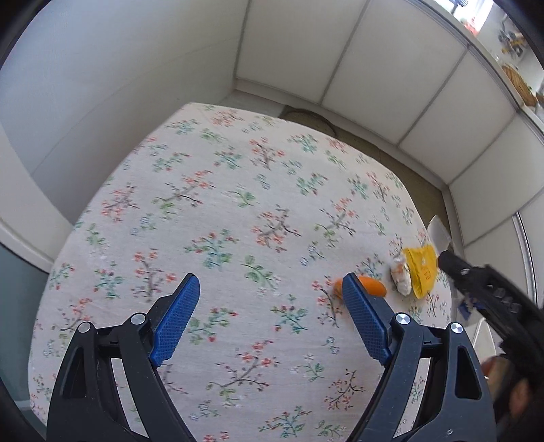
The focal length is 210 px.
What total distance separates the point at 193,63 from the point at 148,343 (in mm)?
671

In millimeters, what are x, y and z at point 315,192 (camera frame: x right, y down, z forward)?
(59, -40, 280)

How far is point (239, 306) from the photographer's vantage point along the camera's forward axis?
0.653 feet

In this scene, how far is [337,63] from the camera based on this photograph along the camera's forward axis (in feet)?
1.953

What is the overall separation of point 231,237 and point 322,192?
13.9 centimetres

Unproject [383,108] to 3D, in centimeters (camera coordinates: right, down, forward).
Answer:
(45.9, -46.7, 68.3)

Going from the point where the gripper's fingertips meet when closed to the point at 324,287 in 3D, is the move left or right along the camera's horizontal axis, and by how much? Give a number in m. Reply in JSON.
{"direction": "right", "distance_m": 0.061}

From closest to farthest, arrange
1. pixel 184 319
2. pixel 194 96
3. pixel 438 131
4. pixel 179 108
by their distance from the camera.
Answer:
1. pixel 184 319
2. pixel 179 108
3. pixel 194 96
4. pixel 438 131

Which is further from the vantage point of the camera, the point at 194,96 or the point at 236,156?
the point at 194,96

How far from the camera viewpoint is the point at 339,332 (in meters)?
0.206

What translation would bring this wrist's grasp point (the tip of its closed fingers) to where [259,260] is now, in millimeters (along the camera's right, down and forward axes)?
(-13, 7, 95)

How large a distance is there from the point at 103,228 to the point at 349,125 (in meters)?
0.955

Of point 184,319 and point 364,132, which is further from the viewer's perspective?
point 364,132

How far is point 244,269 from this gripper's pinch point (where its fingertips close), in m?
0.093

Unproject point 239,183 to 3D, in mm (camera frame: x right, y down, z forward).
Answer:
(-41, -49, 261)

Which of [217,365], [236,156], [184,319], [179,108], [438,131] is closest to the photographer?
[184,319]

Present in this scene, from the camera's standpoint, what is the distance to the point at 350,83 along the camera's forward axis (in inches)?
25.56

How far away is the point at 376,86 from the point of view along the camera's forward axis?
61.7 centimetres

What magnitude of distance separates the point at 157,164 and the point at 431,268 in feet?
1.526

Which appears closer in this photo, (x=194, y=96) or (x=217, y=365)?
(x=217, y=365)

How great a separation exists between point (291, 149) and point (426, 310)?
0.338m

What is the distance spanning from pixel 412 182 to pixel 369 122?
1.182ft

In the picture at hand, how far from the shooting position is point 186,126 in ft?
0.972

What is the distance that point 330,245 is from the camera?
25.4cm

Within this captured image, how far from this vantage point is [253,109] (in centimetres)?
79.9

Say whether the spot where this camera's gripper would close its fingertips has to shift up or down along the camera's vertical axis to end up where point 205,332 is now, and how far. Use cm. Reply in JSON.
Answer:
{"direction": "down", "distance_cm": 7.3}

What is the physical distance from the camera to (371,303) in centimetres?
8.3
